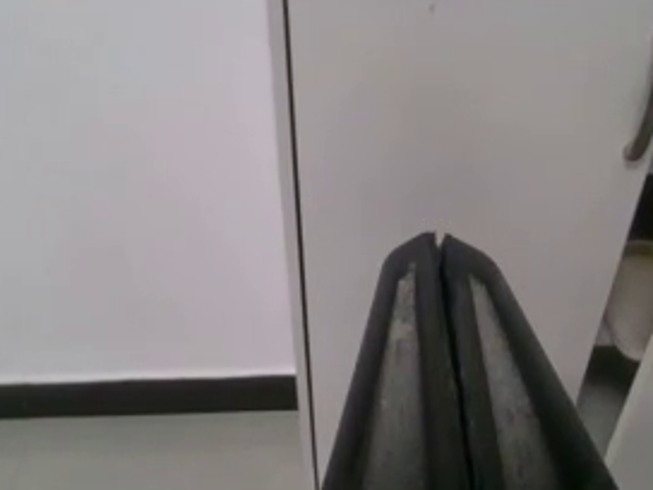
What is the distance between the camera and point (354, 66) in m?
0.466

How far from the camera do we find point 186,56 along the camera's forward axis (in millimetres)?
776

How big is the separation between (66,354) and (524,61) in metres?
0.782

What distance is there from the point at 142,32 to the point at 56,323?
42.7 centimetres

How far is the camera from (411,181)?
526mm

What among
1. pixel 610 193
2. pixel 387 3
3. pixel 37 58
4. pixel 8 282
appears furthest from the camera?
pixel 8 282

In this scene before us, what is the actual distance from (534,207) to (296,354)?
21.7 cm

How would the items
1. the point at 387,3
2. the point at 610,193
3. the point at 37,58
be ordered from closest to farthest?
the point at 387,3 → the point at 610,193 → the point at 37,58

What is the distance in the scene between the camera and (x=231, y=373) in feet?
3.555

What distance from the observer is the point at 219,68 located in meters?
0.784

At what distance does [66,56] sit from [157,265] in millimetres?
272

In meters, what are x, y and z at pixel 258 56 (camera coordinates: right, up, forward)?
(-0.064, 0.177, 0.763)

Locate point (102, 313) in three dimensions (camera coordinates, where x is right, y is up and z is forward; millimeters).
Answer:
(-280, -87, 1003)

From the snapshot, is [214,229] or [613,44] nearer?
[613,44]

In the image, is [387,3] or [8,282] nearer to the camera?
[387,3]

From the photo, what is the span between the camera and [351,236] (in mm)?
554

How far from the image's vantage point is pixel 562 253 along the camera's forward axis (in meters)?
0.583

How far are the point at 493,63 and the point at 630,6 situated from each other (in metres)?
0.084

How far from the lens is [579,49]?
0.470 meters

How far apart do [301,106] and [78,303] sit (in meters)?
0.609

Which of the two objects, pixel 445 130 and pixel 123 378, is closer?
pixel 445 130

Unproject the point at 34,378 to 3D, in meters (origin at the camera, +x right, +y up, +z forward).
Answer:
(-0.393, -0.181, 1.081)

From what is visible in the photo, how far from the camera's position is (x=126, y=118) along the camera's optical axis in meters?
0.819
